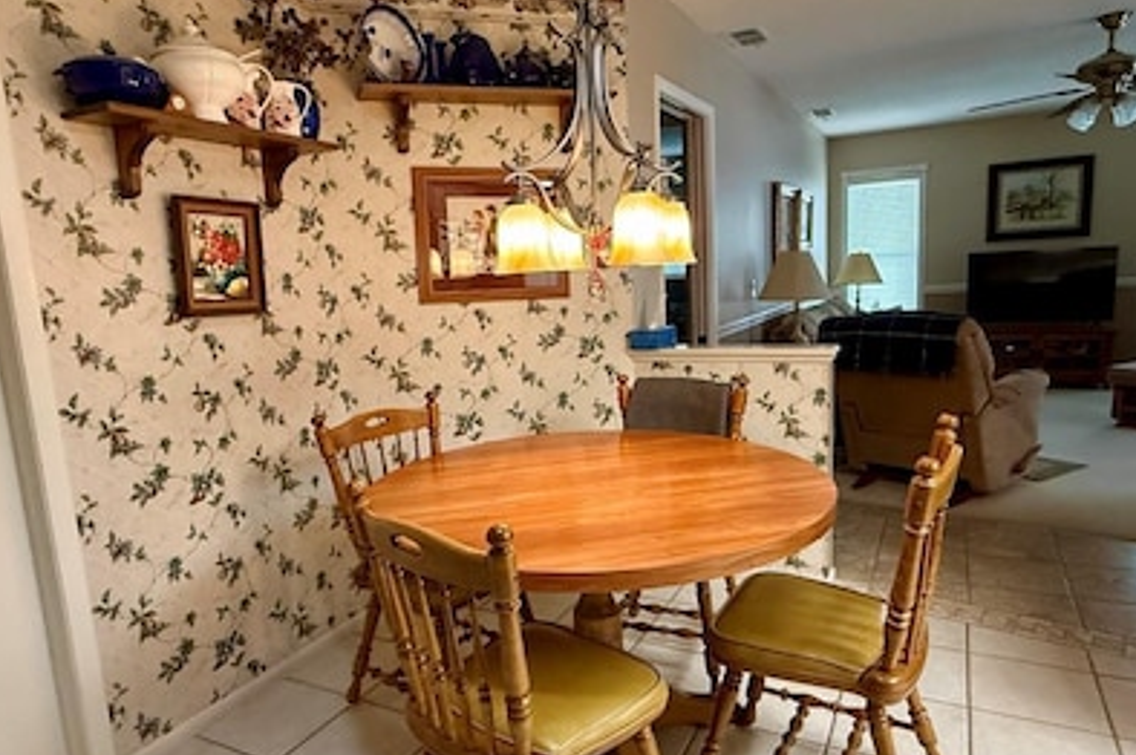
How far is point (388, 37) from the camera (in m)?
2.535
